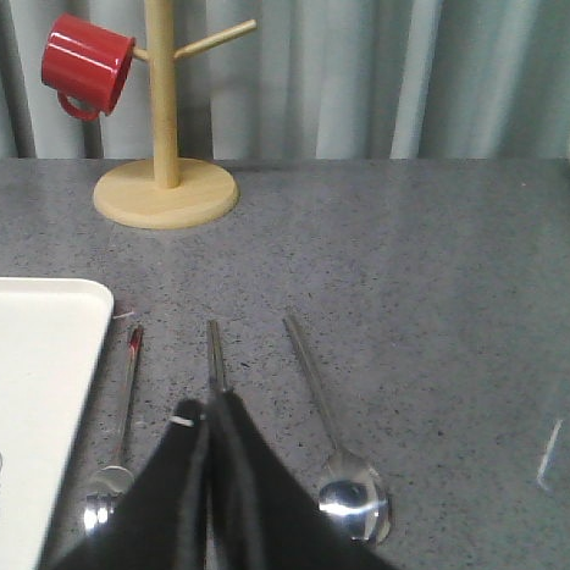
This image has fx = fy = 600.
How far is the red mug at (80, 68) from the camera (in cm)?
51.0
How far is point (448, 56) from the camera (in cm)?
65.5
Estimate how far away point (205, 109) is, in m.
0.703
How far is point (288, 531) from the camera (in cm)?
7.0
